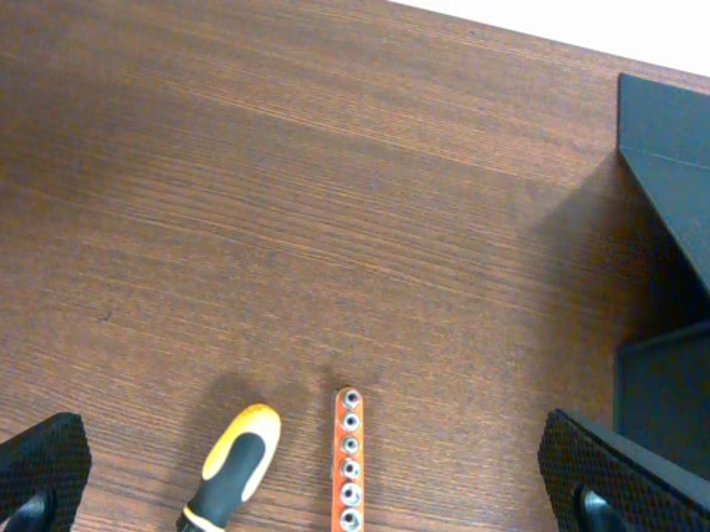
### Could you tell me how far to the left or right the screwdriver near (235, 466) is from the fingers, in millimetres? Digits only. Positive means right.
-42

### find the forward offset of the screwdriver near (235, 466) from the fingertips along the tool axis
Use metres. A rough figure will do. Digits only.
0.10

